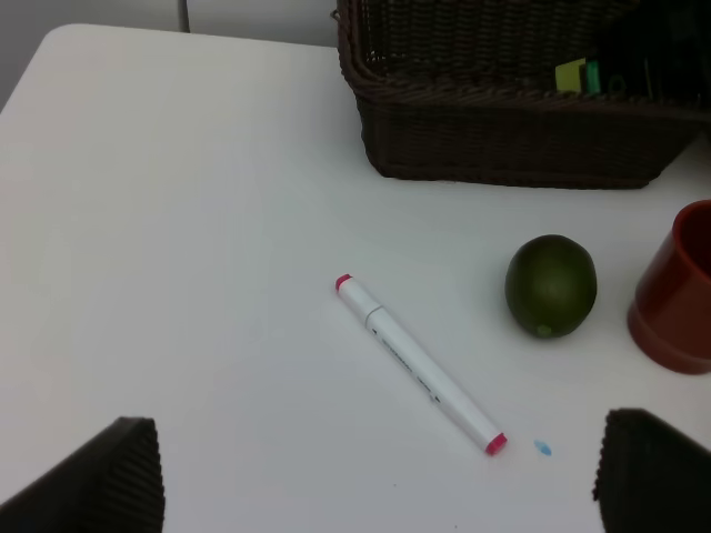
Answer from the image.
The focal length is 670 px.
Looking at this photo, what's the depth of the dark basket near [501, 144]?
(a) 74.3 cm (b) 51.7 cm (c) 106.9 cm
b

From the camera's point of view, how much farther is the point at [370, 60] than the point at [427, 410]?
(a) 20.4 cm (b) 40.8 cm
a

How much distance separates the camera from the red cup near [677, 295]?
(a) 41.4 cm (b) 66.5 cm
a

